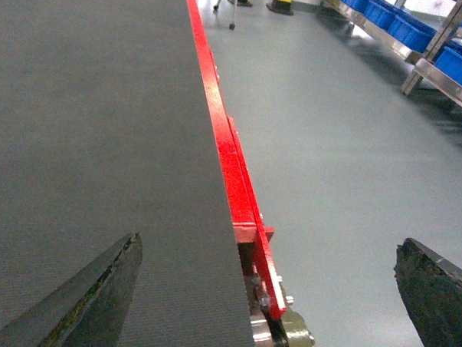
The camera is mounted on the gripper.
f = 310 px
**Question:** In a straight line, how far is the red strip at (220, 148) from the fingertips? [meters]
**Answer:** 0.374 m

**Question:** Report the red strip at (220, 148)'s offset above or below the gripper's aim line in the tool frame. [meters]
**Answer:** down by 0.139 m

